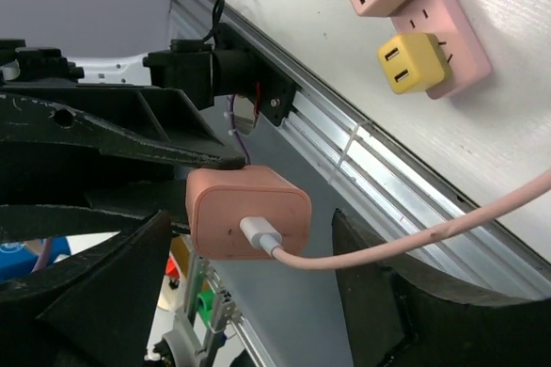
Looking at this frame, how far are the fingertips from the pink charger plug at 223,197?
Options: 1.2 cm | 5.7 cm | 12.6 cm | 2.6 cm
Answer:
2.6 cm
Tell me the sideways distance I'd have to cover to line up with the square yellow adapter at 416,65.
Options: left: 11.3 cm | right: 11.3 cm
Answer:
right: 11.3 cm
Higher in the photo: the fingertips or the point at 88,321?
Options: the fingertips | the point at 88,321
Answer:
the fingertips
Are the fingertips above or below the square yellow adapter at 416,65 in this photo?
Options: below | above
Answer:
below
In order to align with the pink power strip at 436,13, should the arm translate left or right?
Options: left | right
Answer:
right
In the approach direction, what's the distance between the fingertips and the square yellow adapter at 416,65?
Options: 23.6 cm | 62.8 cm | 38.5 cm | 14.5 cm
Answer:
14.5 cm
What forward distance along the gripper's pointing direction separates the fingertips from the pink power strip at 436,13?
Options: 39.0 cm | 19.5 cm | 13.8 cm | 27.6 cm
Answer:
19.5 cm
